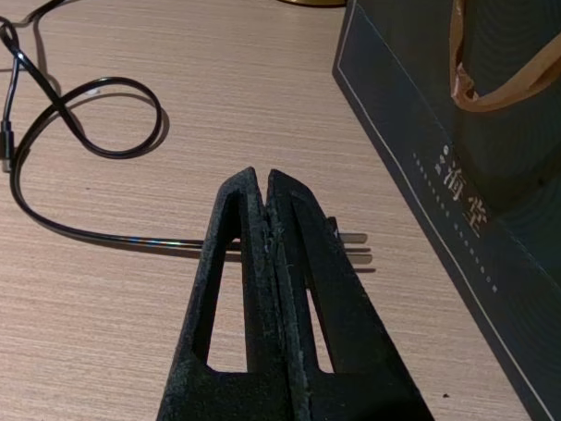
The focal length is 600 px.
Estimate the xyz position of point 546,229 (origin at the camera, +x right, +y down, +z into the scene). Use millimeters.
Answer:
(99, 7, 237)

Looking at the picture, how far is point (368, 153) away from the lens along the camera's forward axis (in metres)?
0.364

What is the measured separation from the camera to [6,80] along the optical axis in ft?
1.246

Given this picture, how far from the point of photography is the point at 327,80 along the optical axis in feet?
1.347

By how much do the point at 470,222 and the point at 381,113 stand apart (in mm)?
98

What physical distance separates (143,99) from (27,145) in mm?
81

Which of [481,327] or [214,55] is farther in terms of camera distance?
[214,55]

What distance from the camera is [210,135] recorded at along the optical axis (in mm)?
360

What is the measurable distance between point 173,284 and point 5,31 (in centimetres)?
25.2

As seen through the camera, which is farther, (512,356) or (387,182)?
(387,182)

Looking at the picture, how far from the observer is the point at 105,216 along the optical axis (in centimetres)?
30.8

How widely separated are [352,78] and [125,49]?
0.163m

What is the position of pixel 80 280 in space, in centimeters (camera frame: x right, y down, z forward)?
(-9.6, 3.4, 27.7)

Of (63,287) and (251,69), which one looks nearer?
(63,287)

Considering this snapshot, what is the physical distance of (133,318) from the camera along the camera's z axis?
0.266 m

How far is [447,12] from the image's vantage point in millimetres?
280

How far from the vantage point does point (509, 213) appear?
25.7 centimetres

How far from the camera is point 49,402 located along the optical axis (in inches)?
9.15

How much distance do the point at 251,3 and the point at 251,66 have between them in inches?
3.58

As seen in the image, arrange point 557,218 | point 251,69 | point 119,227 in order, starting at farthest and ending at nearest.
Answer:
point 251,69
point 119,227
point 557,218

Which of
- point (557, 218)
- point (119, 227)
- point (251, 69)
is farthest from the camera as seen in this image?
point (251, 69)

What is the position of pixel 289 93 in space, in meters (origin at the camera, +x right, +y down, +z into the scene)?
(0.005, -0.077, 0.397)

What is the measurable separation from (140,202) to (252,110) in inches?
4.09
